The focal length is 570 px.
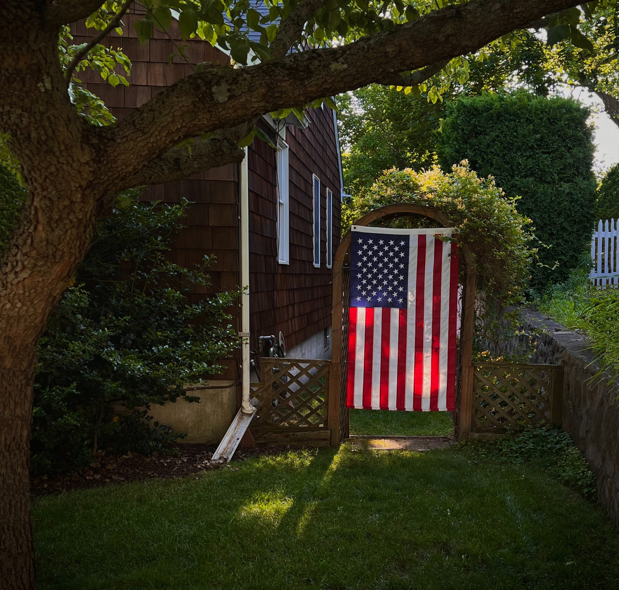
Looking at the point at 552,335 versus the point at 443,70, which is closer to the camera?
the point at 443,70

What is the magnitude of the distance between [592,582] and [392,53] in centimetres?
286

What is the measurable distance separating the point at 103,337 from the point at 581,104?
9494 mm

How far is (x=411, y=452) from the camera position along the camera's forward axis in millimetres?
5629

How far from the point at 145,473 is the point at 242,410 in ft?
3.94

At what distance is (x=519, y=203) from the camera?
33.4 feet

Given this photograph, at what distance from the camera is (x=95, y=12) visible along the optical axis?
13.7 feet

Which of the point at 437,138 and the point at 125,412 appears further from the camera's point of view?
the point at 437,138

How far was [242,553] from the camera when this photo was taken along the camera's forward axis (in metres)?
3.35

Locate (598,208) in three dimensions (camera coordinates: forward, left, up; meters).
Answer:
(15.20, -7.68, 2.29)

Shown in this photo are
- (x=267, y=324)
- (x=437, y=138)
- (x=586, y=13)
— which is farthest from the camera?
(x=437, y=138)

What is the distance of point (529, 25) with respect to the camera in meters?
2.40

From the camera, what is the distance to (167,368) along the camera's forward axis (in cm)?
489

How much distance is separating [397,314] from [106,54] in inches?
140

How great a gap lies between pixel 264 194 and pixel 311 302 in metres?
3.70

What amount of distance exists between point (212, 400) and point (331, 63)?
4203mm

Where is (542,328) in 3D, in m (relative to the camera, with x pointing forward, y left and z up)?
(6.82, -2.77, -0.40)

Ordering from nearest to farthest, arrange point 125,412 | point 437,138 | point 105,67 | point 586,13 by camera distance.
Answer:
1. point 586,13
2. point 105,67
3. point 125,412
4. point 437,138

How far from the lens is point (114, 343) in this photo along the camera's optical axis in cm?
530

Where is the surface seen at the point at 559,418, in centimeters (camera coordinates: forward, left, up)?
(564, -246, -122)

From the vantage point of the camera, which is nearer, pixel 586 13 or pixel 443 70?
pixel 586 13

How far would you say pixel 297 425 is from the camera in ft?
19.3

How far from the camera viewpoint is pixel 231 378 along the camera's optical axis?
19.1 feet
